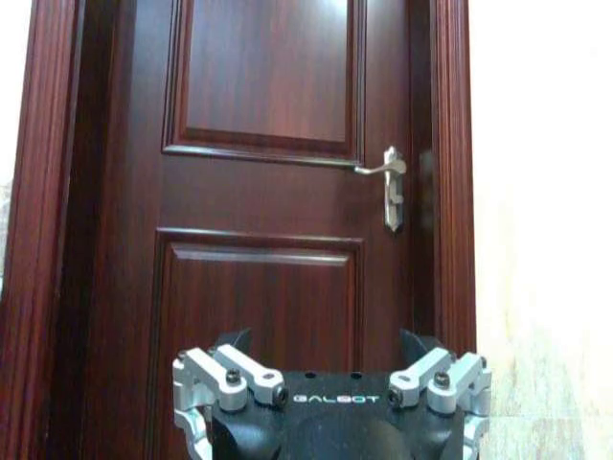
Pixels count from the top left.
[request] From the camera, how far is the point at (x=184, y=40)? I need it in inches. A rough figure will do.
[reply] 27 in
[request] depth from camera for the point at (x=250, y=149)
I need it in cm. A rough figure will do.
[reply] 69 cm
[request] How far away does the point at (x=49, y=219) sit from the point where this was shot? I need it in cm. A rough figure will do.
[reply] 52 cm
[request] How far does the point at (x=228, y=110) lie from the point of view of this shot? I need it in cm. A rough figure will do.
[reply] 69 cm
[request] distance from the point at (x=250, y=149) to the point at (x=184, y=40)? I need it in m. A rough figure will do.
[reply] 0.24 m
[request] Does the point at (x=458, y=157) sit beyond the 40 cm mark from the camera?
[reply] yes
